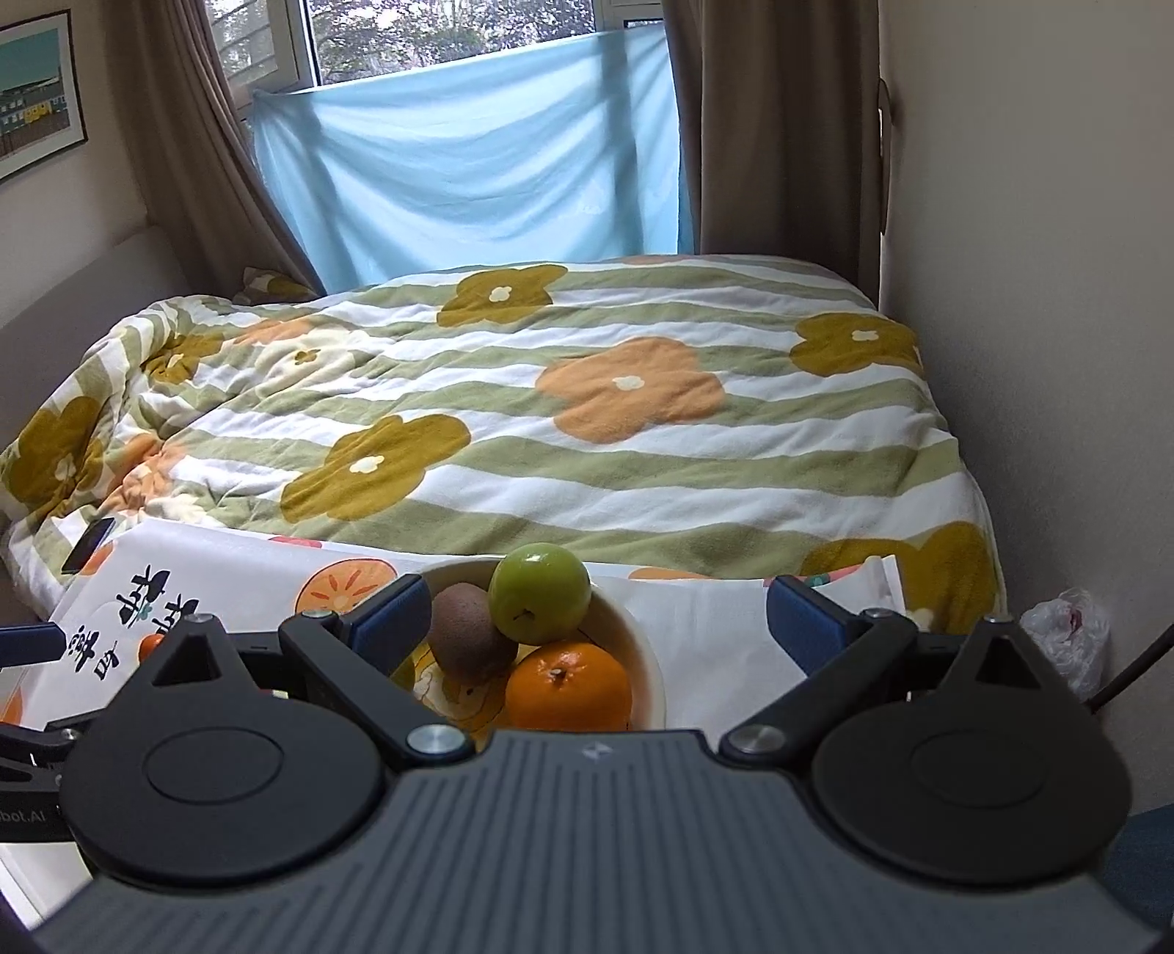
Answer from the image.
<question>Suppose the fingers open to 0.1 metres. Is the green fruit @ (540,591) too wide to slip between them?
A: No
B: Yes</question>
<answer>A: No</answer>
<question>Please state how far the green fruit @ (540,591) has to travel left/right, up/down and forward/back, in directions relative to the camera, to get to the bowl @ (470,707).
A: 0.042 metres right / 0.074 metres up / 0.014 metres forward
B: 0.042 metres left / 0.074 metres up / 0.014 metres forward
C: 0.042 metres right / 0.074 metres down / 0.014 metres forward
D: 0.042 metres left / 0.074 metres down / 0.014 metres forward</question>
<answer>D: 0.042 metres left / 0.074 metres down / 0.014 metres forward</answer>
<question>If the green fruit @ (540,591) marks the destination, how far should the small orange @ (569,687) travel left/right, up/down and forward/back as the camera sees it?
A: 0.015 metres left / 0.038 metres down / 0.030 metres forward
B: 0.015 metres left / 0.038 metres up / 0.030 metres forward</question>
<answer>B: 0.015 metres left / 0.038 metres up / 0.030 metres forward</answer>
